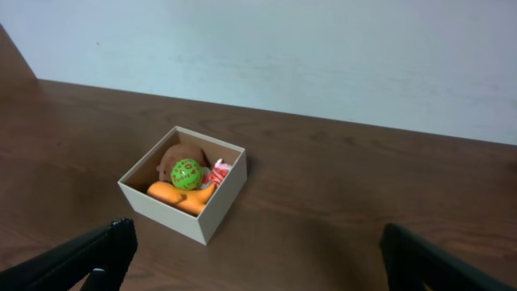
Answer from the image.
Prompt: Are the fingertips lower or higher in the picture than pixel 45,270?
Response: The fingertips are higher in the picture.

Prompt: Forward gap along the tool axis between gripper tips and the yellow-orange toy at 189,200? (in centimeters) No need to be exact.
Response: 35 cm ahead.

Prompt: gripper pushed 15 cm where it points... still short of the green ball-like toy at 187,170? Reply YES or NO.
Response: YES.

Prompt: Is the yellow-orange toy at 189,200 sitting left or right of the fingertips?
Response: Left, as far as I can tell.

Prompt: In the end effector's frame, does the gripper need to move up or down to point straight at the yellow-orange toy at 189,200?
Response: In the end effector's frame, pointing straight at the yellow-orange toy at 189,200 requires the gripper to move down.

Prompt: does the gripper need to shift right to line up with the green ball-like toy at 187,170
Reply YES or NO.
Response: NO.

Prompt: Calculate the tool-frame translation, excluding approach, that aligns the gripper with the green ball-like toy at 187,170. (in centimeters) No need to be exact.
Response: Move 14 cm to the left and 19 cm down.

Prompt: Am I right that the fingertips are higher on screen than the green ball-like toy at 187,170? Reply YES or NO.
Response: NO.

